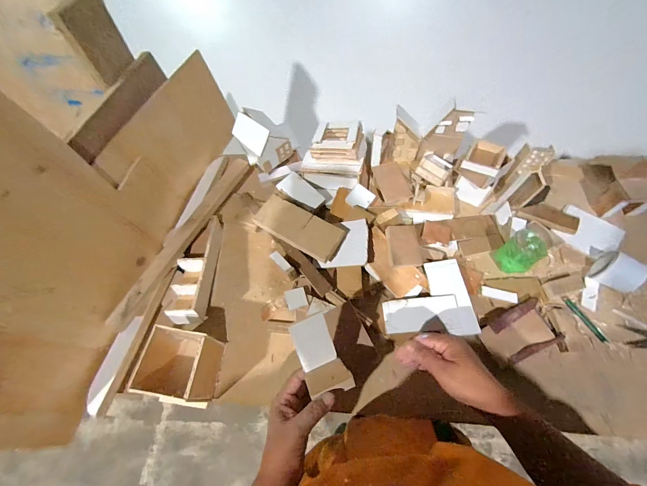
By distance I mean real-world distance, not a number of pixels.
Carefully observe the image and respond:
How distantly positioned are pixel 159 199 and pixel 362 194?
408mm

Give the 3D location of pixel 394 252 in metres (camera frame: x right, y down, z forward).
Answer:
(0.130, 0.017, 0.508)

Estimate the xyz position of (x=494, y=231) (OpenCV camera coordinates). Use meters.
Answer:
(0.342, -0.023, 0.561)

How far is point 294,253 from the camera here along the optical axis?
20.85 inches

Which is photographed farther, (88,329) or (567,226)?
(567,226)

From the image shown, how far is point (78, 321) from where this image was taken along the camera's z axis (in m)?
0.440

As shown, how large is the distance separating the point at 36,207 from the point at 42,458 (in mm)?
1404

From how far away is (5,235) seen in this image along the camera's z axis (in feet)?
1.172

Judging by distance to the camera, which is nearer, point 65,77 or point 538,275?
point 538,275

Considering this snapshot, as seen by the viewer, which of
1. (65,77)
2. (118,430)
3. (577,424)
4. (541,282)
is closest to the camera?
(577,424)

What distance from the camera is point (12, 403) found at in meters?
0.378

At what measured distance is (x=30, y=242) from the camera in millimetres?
379

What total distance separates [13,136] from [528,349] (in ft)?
2.507

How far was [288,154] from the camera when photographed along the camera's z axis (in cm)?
58.6

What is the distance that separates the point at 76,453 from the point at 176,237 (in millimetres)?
1292

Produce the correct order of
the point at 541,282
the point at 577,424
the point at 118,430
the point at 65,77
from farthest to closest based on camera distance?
the point at 118,430 → the point at 65,77 → the point at 541,282 → the point at 577,424

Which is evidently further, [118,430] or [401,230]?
[118,430]

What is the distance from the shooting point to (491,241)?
0.548 meters

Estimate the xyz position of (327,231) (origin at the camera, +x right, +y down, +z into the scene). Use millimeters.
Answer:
(8, -21, 533)

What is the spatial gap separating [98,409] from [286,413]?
0.960 feet

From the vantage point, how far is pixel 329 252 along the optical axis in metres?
0.521

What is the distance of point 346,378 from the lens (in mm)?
372

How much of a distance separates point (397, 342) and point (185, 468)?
117.8 centimetres
